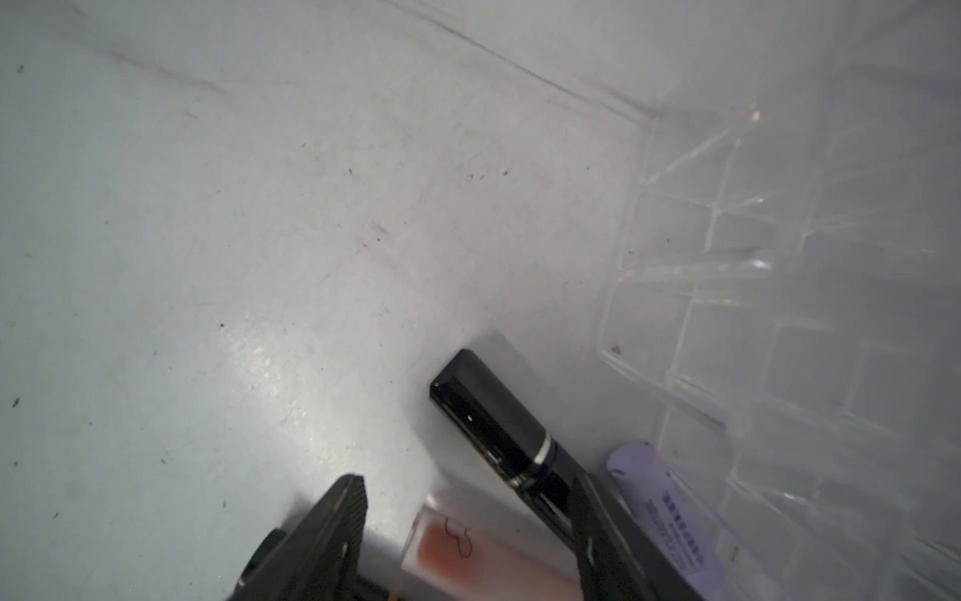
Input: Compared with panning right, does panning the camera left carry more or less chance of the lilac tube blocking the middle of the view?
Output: less
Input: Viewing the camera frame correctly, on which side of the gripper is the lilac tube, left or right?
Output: right
